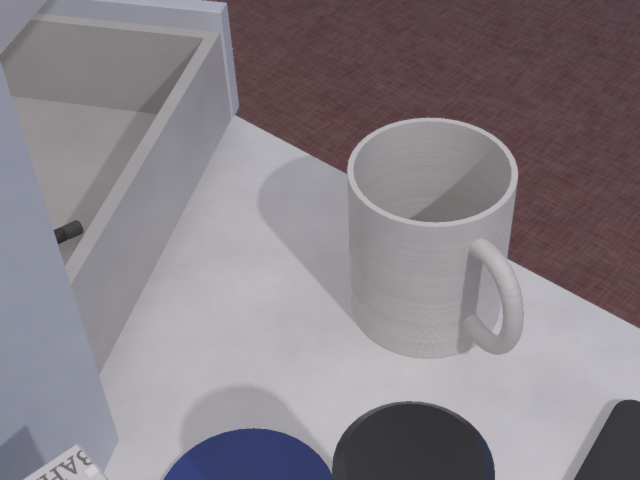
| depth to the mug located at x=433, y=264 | 465 millimeters |
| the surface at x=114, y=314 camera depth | 508 millimeters |
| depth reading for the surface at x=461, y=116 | 2062 millimeters |
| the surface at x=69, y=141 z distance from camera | 638 millimeters |
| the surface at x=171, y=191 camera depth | 564 millimeters |
